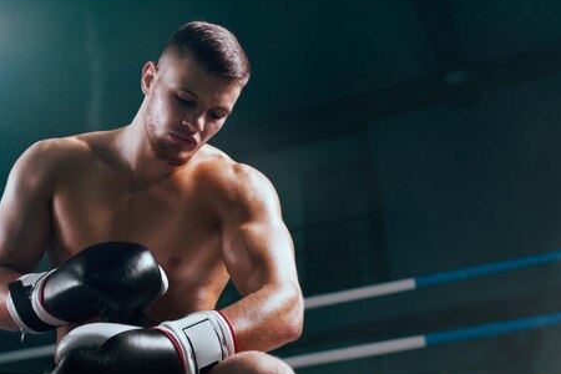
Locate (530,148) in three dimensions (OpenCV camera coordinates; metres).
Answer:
(2.06, -0.31, 5.93)

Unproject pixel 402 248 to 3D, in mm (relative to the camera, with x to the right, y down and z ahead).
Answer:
(1116, 569, 6528)

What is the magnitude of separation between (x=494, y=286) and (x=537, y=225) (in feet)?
2.41

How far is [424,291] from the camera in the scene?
670cm

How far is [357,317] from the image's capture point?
23.5 ft

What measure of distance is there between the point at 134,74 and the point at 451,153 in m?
2.89

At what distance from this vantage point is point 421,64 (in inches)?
217

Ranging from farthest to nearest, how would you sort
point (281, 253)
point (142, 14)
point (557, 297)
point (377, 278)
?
point (377, 278) → point (557, 297) → point (142, 14) → point (281, 253)

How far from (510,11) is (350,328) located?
343cm

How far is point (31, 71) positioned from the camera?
4.82 meters

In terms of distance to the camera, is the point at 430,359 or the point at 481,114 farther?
the point at 430,359

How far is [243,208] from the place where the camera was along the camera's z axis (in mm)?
1721

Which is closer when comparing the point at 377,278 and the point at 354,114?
the point at 354,114

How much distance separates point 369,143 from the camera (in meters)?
6.77

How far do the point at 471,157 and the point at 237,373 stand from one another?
209 inches

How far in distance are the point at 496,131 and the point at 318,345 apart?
3124 millimetres

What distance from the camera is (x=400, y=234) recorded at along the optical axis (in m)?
6.53

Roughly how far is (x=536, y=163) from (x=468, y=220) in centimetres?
74

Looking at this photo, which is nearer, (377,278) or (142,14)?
(142,14)

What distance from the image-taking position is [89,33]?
179 inches

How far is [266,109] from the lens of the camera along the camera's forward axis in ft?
19.3

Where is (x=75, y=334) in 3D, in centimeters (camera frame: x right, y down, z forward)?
(-35, 25, 118)

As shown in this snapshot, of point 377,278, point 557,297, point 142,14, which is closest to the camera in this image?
point 142,14
